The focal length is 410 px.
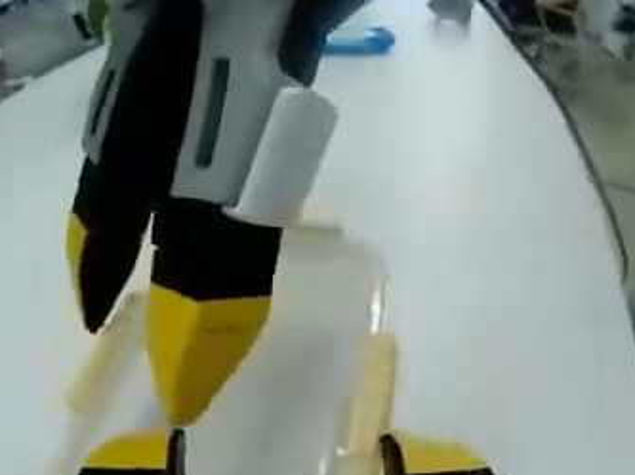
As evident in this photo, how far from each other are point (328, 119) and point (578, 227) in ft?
0.985

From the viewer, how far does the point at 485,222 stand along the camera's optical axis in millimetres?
303

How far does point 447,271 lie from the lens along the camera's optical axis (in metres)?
0.267

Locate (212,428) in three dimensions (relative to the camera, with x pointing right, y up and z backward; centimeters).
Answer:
(-5.4, -10.0, -19.1)

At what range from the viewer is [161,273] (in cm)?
9.5

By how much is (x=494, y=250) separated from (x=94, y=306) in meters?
0.259

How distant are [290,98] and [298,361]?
17.3 centimetres

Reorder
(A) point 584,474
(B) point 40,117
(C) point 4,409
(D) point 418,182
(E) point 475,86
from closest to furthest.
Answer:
(A) point 584,474 < (C) point 4,409 < (D) point 418,182 < (E) point 475,86 < (B) point 40,117

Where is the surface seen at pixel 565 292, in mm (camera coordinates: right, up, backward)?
(174, -37, -243)

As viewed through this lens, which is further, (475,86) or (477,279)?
(475,86)

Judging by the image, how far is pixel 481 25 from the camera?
86.4cm

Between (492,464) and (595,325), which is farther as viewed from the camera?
(595,325)

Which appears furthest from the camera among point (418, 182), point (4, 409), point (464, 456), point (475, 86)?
point (475, 86)

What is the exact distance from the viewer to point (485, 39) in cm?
74.8

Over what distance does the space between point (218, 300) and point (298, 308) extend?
161 mm

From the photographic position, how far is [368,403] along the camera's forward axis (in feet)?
0.653

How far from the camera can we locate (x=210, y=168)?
0.279ft

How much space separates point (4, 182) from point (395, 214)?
0.490 m

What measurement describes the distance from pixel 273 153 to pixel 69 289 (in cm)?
26.6

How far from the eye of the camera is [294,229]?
0.307 meters

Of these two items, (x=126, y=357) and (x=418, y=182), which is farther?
(x=418, y=182)

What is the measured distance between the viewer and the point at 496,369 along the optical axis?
0.208m

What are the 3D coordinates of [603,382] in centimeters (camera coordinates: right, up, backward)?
(17.6, -8.5, -18.9)
